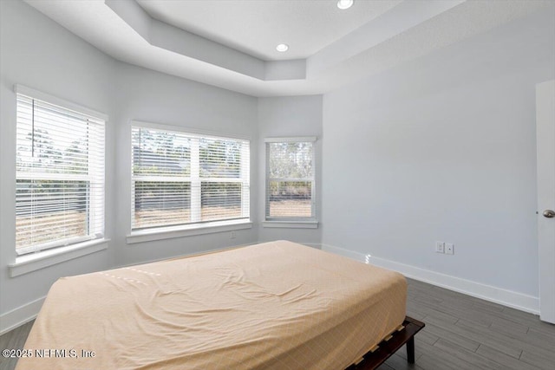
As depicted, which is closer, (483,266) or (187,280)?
(187,280)

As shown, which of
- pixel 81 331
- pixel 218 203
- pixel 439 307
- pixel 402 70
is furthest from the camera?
pixel 218 203

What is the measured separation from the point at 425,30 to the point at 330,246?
2982 millimetres

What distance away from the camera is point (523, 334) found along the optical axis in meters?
1.98

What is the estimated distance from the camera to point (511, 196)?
8.01 ft

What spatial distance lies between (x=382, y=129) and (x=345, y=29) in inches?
52.5

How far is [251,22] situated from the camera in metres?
2.74

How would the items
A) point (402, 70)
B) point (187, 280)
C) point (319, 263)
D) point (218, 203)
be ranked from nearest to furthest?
point (187, 280) < point (319, 263) < point (402, 70) < point (218, 203)

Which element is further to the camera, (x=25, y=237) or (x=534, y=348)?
(x=25, y=237)

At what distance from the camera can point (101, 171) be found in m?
2.95

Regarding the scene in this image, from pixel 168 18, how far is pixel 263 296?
2881 mm

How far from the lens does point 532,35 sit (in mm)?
2307

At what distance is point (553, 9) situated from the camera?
86.3 inches

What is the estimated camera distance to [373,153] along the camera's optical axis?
11.7 feet

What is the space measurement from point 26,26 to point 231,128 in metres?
2.44

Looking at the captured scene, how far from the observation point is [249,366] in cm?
92

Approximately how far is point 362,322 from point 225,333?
0.73m

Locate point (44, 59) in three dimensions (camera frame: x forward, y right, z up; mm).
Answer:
(2312, -2090, 1129)

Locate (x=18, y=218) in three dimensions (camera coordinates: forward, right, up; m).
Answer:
(2.15, -2.16, -0.28)

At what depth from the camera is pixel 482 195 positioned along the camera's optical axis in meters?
2.61

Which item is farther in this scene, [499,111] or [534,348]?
[499,111]

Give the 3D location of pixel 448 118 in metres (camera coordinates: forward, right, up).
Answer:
(2.84, 1.89, 0.74)

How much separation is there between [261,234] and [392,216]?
2.09 metres
